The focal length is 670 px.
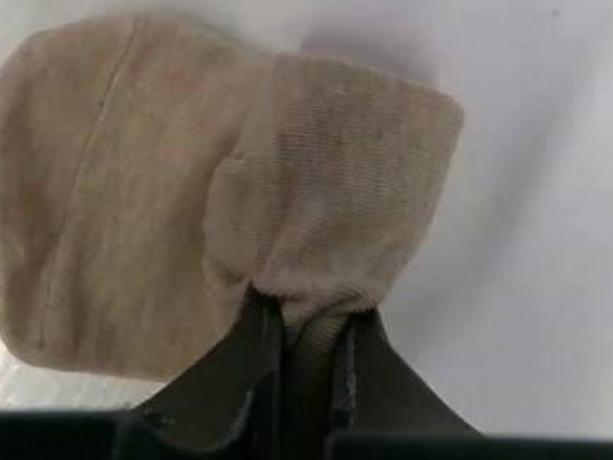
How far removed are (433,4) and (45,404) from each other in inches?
5.28

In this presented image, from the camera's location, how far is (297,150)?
12.4 cm

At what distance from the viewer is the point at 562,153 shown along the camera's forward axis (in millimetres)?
172

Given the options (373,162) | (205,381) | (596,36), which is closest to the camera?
(205,381)

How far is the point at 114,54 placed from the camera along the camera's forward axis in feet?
0.47

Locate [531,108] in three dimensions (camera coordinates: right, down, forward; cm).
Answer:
(5.8, -3.1, 17.0)

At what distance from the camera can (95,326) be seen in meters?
0.15

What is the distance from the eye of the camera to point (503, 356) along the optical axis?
17.7 cm

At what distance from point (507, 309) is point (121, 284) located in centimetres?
9.8

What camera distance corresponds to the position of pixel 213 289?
0.479 ft

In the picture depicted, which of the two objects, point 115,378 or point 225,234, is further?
point 115,378

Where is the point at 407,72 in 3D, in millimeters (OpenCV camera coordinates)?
(25, -39, 164)

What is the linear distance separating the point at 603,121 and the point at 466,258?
0.171 feet

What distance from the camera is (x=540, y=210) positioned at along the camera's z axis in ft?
0.57

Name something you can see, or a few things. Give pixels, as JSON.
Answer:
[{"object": "tan sock", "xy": [201, 201]}]

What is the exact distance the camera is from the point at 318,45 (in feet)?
0.53

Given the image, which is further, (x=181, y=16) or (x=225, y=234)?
(x=181, y=16)

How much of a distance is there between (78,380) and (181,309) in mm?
32
